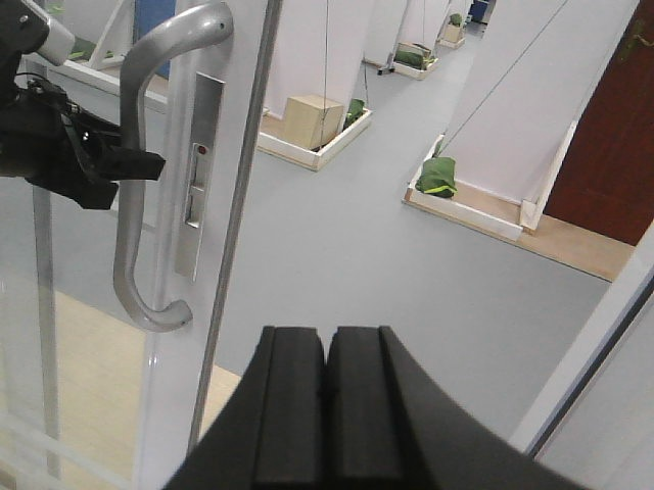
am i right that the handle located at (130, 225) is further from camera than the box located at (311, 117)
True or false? False
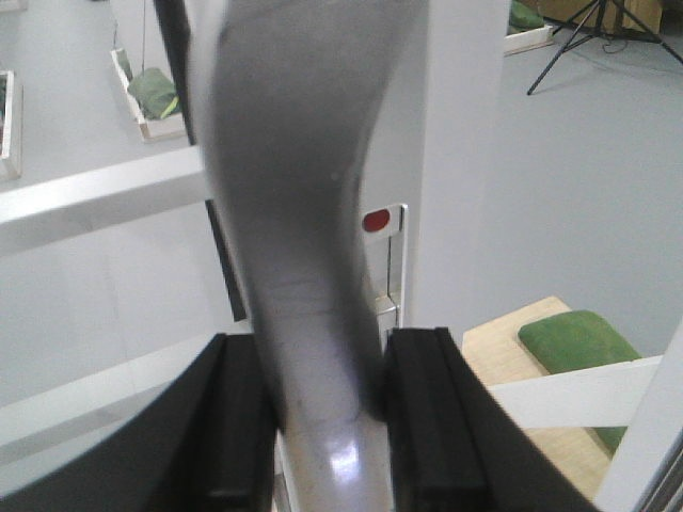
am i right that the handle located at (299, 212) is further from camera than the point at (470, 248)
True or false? False
